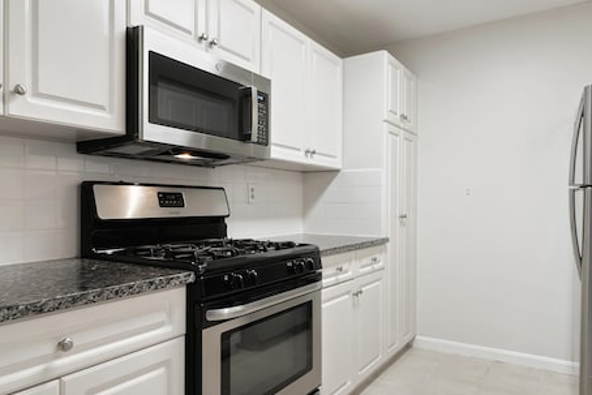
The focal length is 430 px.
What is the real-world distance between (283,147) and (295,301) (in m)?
0.90

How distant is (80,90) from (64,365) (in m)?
0.86

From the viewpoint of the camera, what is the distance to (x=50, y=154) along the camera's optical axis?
5.41 feet

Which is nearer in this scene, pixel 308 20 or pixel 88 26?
pixel 88 26

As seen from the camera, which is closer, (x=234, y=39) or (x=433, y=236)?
(x=234, y=39)

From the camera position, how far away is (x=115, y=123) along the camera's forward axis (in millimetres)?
1531

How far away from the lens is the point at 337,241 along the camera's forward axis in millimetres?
2572

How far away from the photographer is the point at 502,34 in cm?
322

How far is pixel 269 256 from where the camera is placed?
1.69 m

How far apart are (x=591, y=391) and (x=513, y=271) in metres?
1.06

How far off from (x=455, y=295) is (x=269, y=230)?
1.61 meters

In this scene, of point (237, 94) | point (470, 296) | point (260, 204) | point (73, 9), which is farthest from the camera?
point (470, 296)

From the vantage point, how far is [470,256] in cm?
334

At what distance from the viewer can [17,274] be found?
1337 mm

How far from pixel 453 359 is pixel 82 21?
317 cm

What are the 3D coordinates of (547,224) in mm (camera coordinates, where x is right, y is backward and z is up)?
(1753, -3084, -190)

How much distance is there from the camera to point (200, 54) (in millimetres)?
1787

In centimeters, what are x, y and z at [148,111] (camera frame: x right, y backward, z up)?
(-54, -157, 31)

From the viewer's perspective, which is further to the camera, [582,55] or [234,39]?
[582,55]

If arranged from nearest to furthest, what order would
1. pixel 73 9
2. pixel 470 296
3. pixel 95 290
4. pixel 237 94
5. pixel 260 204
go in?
pixel 95 290 → pixel 73 9 → pixel 237 94 → pixel 260 204 → pixel 470 296

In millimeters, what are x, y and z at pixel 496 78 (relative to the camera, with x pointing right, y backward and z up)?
(1482, -3250, 881)

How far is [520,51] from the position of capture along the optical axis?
316 cm

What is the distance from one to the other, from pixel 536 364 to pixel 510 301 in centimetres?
45
